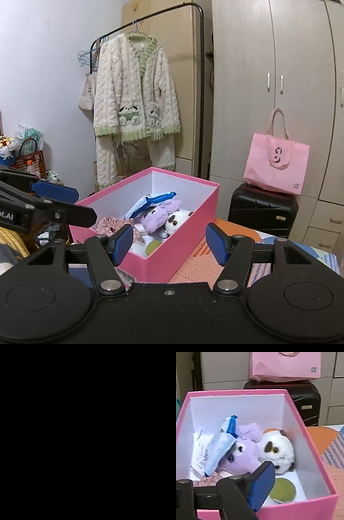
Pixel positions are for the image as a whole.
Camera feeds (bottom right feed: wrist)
### Is the point at (182, 453) more distant from the camera than 630 mm?
no

### Which is farther away in this picture, the point at (340, 364) or the wipes pack seen at (217, 445)?
the point at (340, 364)

### What's the spatial distance between the point at (338, 393) and the wipes pack seen at (217, 445) in mm?
approx. 1108 mm

### Determine whether the point at (289, 353) is positioned at a distance of less than 2300 mm from the camera.
yes

